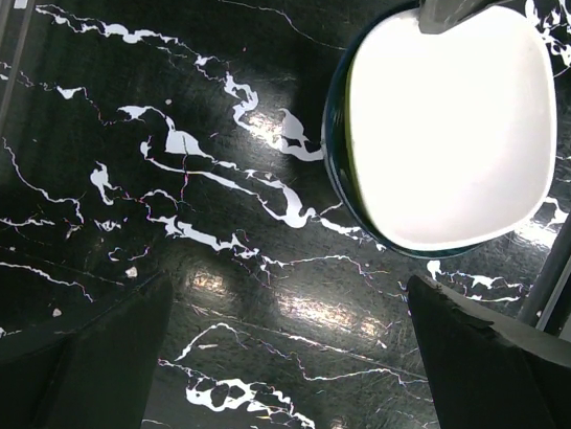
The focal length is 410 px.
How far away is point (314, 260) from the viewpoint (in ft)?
0.830

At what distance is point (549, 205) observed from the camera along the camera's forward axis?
270mm

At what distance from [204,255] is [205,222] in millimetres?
20

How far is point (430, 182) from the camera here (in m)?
0.184

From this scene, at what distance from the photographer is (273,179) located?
0.241 metres

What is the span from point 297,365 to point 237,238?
0.095 m

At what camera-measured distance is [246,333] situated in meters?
0.255

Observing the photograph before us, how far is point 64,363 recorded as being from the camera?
0.254 feet

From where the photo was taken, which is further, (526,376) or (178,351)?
(178,351)

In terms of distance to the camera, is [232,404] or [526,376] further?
[232,404]

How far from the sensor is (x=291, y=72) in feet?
0.758

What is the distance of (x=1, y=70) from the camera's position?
8.33 inches

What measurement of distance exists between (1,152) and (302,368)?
0.215 metres

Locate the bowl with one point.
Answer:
[452, 129]

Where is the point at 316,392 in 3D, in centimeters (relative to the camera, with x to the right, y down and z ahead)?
(2.1, 12.0, 27.0)

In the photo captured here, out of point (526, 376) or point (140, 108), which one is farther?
point (140, 108)

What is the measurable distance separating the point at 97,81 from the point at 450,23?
0.174 metres

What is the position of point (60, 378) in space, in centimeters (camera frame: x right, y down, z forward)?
(-4.2, 3.1, 7.6)
